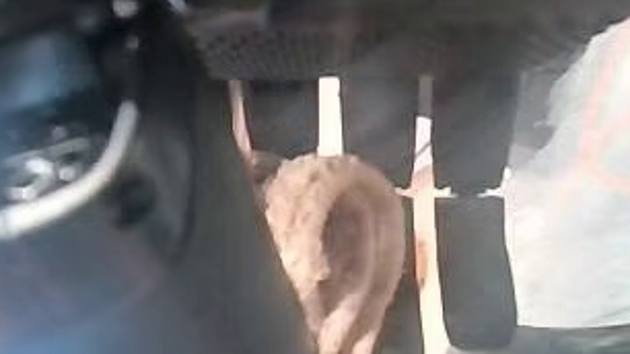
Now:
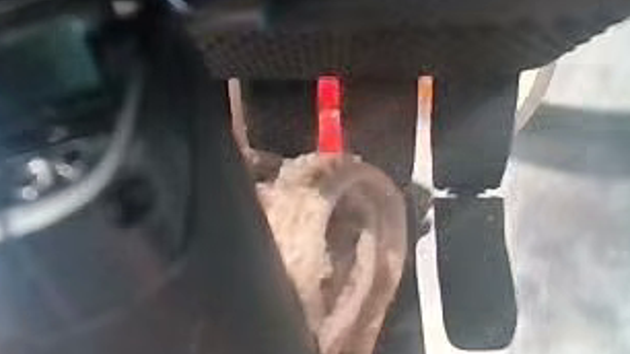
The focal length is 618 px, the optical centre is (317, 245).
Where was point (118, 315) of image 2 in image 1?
on the gripper
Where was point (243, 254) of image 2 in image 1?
on the gripper
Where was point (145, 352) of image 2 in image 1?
on the gripper
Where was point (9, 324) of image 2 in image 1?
on the gripper
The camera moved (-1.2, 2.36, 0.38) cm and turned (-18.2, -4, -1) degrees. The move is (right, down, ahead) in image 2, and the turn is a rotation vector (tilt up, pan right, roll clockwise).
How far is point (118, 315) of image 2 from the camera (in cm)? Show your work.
In image 1: it moves with the camera, so can't triangulate
Depth ≈ 6.1 cm
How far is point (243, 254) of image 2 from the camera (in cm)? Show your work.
In image 1: it moves with the camera, so can't triangulate
Depth ≈ 6.8 cm
